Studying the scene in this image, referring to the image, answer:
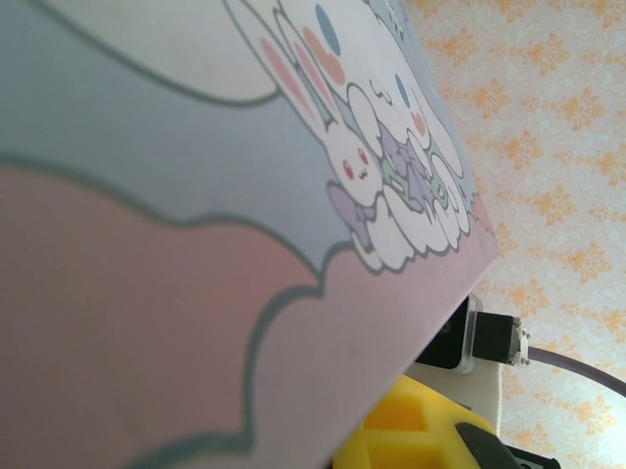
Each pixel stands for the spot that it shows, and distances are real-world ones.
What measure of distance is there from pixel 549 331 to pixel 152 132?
0.664 m

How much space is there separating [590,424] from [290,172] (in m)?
0.701

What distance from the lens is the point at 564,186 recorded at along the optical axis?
55.9 centimetres

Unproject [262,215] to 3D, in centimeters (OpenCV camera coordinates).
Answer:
(-0.7, -0.3, 6.3)

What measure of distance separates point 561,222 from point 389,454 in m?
0.621

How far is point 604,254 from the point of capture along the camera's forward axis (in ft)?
1.789

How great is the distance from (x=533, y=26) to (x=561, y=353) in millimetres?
487

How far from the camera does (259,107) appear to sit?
0.070m

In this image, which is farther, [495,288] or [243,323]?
[495,288]

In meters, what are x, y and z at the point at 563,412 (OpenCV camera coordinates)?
(0.381, 0.265, 0.568)

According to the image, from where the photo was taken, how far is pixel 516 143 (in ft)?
1.899

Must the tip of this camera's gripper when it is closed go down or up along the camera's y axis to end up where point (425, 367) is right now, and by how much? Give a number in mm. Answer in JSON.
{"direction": "down", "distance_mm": 33}

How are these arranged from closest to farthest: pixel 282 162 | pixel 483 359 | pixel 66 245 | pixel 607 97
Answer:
1. pixel 66 245
2. pixel 282 162
3. pixel 483 359
4. pixel 607 97

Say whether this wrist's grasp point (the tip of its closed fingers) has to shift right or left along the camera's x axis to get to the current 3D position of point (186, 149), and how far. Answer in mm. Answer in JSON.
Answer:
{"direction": "left", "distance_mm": 19}

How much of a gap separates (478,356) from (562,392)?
514 millimetres

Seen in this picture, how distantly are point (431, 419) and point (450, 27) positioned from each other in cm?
68.2

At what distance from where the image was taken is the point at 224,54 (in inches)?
2.63

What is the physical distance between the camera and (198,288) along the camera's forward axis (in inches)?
2.02

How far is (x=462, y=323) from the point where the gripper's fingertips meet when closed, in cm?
11.9

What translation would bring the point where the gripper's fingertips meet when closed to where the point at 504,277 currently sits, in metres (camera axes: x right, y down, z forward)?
(0.301, 0.029, 0.496)

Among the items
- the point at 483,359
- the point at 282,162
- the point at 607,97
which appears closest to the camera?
the point at 282,162

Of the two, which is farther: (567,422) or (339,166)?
(567,422)

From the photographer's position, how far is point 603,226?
0.544m

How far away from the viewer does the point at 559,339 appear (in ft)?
1.859

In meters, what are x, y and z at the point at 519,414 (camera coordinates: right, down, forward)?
(0.327, 0.277, 0.588)

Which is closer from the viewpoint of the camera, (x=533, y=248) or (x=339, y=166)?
(x=339, y=166)

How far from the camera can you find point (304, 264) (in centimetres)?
6.7
